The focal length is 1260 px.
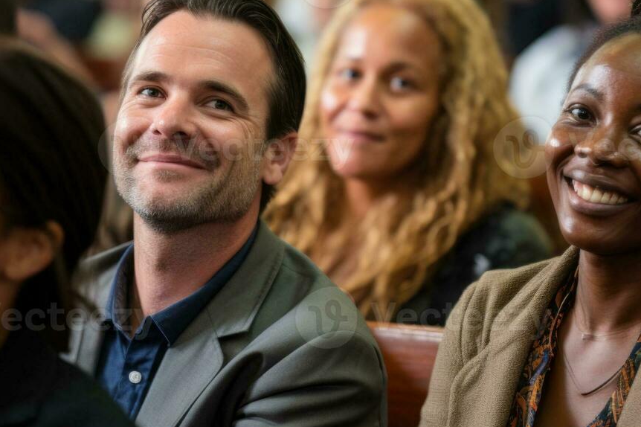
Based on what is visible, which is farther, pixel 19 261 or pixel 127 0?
pixel 127 0

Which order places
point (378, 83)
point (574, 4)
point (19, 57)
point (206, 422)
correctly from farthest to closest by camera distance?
point (574, 4)
point (378, 83)
point (206, 422)
point (19, 57)

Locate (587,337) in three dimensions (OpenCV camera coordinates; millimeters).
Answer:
(372, 173, 1751)

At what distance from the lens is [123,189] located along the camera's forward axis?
1917 mm

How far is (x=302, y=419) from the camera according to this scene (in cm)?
179

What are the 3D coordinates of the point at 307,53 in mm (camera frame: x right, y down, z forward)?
(-47, -581, 4592)

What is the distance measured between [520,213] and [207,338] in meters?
1.11

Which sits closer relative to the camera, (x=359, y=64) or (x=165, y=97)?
(x=165, y=97)

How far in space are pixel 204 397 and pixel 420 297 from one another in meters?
0.97

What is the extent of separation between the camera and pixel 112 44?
5.51 metres

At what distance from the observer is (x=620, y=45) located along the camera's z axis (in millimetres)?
1697

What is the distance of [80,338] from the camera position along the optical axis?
2.02 metres

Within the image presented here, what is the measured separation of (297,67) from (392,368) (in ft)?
1.76

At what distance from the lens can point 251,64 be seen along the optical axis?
1.95 meters

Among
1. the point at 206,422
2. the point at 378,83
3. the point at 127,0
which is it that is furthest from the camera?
the point at 127,0

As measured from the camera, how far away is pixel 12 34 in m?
3.00

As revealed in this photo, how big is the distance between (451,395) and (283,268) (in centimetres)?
38

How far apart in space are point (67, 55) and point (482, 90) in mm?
1923

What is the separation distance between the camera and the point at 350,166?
9.11 feet

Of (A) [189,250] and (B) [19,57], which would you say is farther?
(A) [189,250]

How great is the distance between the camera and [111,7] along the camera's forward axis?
5.79 metres

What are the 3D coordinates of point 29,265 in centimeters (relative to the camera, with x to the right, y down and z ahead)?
(-35, 6, 153)

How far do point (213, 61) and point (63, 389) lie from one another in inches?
25.1
